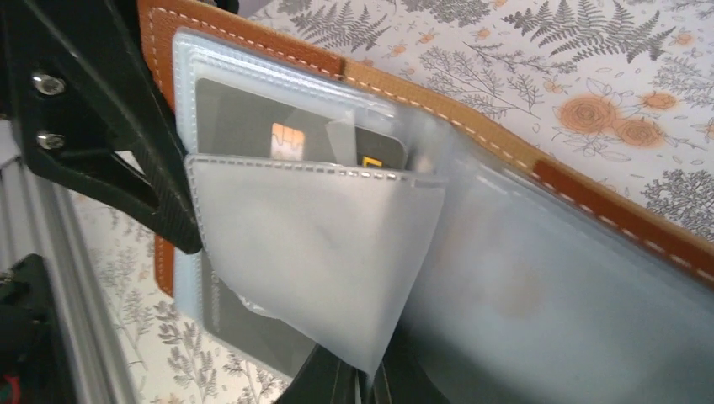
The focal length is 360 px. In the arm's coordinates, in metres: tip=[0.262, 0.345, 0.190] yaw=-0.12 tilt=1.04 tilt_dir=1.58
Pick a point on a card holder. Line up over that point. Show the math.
Card holder: pixel (326, 226)
Where the gripper would land: (365, 333)
Gap right in the picture ≈ 0.000 m
Gap up in the picture ≈ 0.014 m
Picture right, in the arm's axes = (cos(yaw), sin(yaw)) = (cos(-0.12), sin(-0.12)) = (0.993, -0.120)
Picture up, in the arm's axes = (-sin(yaw), cos(yaw)) = (0.120, 0.993)
Move = gap right × picture right + gap up × picture up = 0.000 × (0.993, -0.120) + 0.014 × (0.120, 0.993) = (0.002, 0.014) m
Goal = tip + move = (0.262, 0.345) + (0.002, 0.014) = (0.264, 0.359) m
Length of the move = √(0.002² + 0.014²) = 0.014 m
Already lined up (within 0.02 m)? 0.014 < 0.02, so yes
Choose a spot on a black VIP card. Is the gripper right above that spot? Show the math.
Black VIP card: pixel (251, 125)
Where the gripper would land: (365, 333)
Gap right in the picture ≈ -0.017 m
Gap up in the picture ≈ 0.037 m
Picture right, in the arm's axes = (cos(yaw), sin(yaw)) = (cos(-0.12), sin(-0.12)) = (0.993, -0.120)
Picture up, in the arm's axes = (-sin(yaw), cos(yaw)) = (0.120, 0.993)
Move = gap right × picture right + gap up × picture up = -0.017 × (0.993, -0.120) + 0.037 × (0.120, 0.993) = (-0.012, 0.039) m
Goal = tip + move = (0.262, 0.345) + (-0.012, 0.039) = (0.250, 0.384) m
Length of the move = √((-0.012)² + 0.039²) = 0.041 m
Lined up (within 0.02 m)? 0.041 ≥ 0.02, so no
